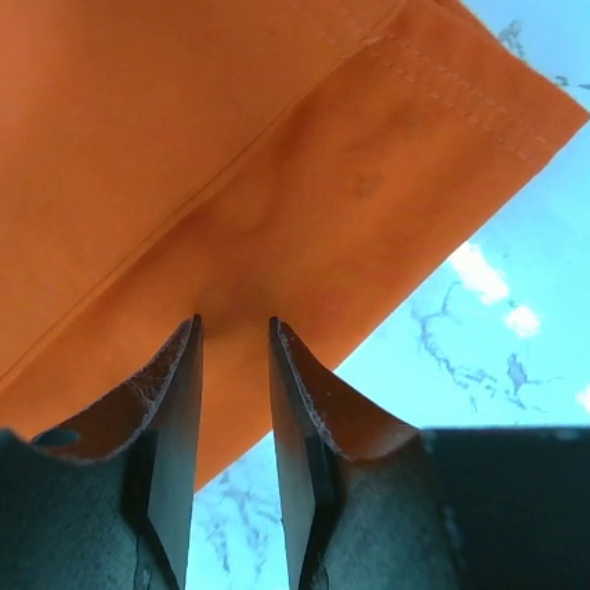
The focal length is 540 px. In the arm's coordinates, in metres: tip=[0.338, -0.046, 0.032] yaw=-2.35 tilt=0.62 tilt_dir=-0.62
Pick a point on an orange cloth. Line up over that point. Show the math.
Orange cloth: pixel (82, 137)
Where the gripper would land: (238, 318)
Offset right in the image ≈ -0.042 m
Offset up in the image ≈ 0.053 m
Image right, in the arm's axes = (cos(yaw), sin(yaw)) = (cos(-2.35), sin(-2.35)) = (-0.703, -0.711)
Image up, in the arm's axes = (-sin(yaw), cos(yaw)) = (0.711, -0.703)
Move = offset right · image right + offset up · image up = -0.042 · (-0.703, -0.711) + 0.053 · (0.711, -0.703) = (0.067, -0.007) m
Goal = tip + move = (0.338, -0.046) + (0.067, -0.007) = (0.405, -0.053) m
Length of the move = √(0.067² + (-0.007)²) = 0.067 m
Lined up before moving (within 0.02 m)? 0.067 ≥ 0.02, so no
